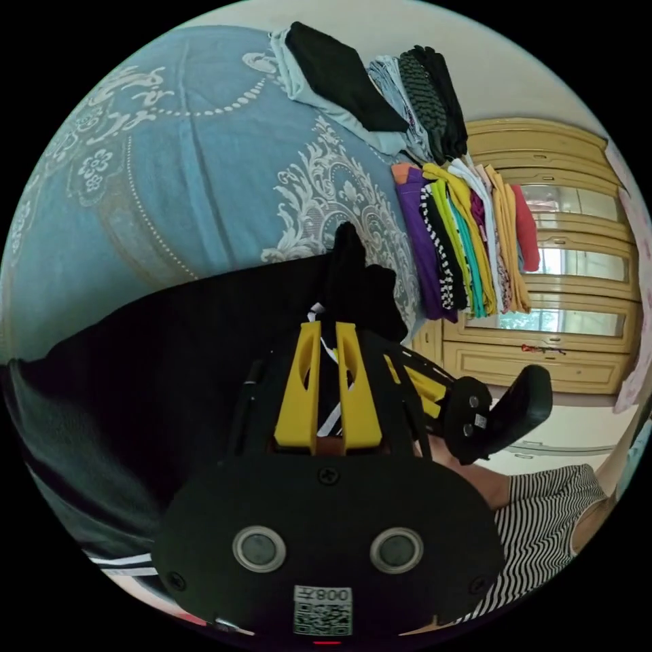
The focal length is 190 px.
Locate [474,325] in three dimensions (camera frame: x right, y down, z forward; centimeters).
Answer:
(140.9, -7.4, 155.6)

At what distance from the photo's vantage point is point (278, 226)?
229 millimetres

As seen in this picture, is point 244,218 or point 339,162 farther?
point 339,162

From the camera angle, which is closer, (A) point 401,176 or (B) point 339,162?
(B) point 339,162

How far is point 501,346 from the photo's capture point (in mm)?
1389

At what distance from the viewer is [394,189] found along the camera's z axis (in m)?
0.464

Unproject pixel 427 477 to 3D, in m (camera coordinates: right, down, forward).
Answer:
(0.030, 0.045, 0.045)

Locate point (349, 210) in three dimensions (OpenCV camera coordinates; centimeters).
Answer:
(3.7, -23.8, 32.8)

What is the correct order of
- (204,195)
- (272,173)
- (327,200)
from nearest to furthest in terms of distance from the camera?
(204,195) → (272,173) → (327,200)

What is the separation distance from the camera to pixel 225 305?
0.185 m

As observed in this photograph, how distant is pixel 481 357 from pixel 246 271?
7.116 feet

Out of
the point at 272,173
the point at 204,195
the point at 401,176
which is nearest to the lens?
the point at 204,195

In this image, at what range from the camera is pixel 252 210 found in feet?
0.659

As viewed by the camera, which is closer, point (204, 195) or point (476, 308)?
point (204, 195)

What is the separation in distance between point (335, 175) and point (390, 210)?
219 millimetres

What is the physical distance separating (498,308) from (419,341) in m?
1.636

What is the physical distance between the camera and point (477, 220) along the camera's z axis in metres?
0.392

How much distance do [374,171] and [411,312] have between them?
416 mm

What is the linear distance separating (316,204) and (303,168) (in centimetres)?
7.1

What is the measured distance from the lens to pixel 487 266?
43.2 cm

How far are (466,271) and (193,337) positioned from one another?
2.186ft

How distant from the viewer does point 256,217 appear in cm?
20.5

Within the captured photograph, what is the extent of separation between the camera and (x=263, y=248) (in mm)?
218
